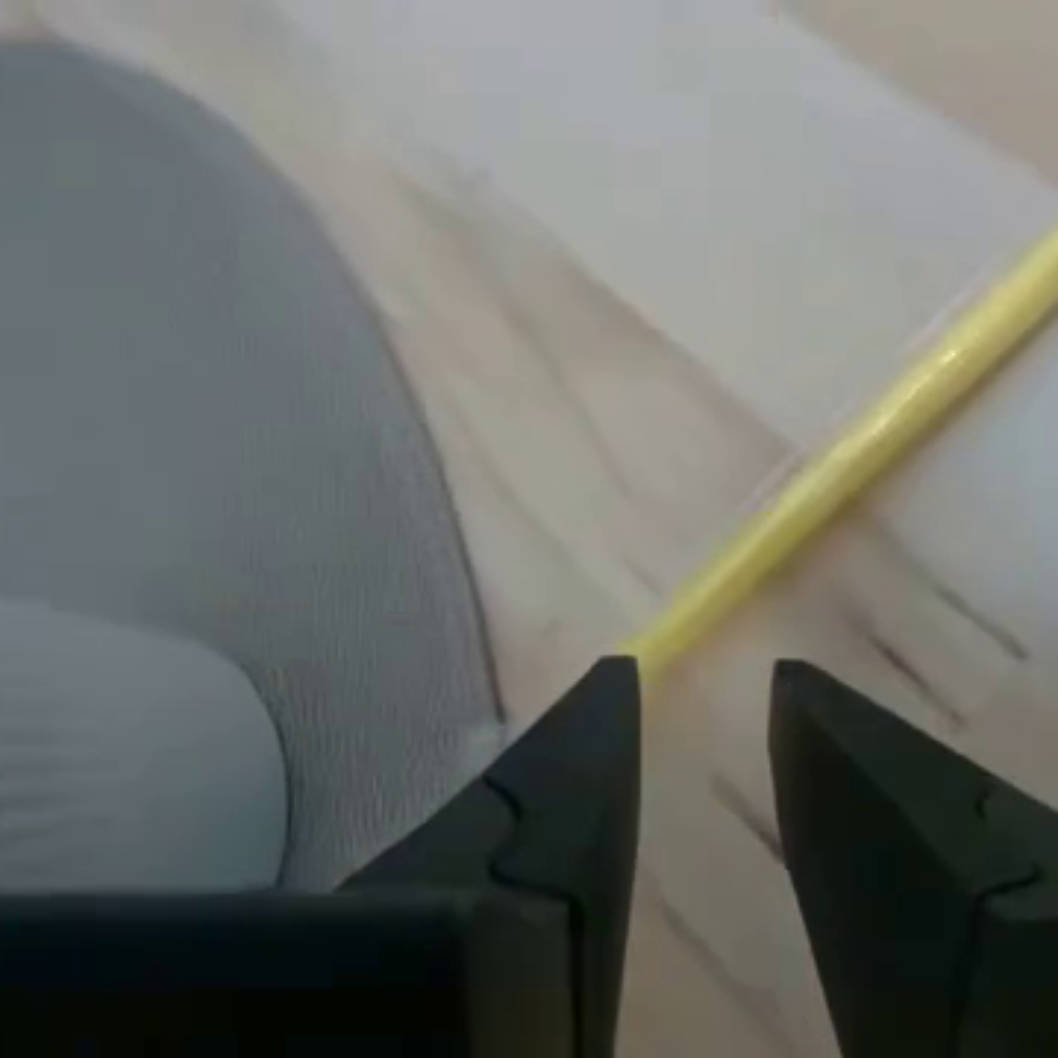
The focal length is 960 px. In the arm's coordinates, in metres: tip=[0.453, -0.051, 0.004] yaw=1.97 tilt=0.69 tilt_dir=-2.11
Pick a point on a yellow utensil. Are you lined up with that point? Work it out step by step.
Yellow utensil: pixel (1000, 310)
Going straight down, the gripper lands at: (732, 697)
Gap right in the picture ≈ 0.033 m
Gap up in the picture ≈ 0.043 m
Picture right, in the arm's axes = (cos(yaw), sin(yaw)) = (cos(1.97), sin(1.97)) = (-0.389, 0.921)
Picture up, in the arm's axes = (-sin(yaw), cos(yaw)) = (-0.921, -0.389)
Move = gap right × picture right + gap up × picture up = 0.033 × (-0.389, 0.921) + 0.043 × (-0.921, -0.389) = (-0.052, 0.014) m
Goal = tip + move = (0.453, -0.051) + (-0.052, 0.014) = (0.401, -0.037) m
Distance to move = √((-0.052)² + 0.014²) = 0.054 m
Lined up (within 0.02 m)? 0.054 ≥ 0.02, so no
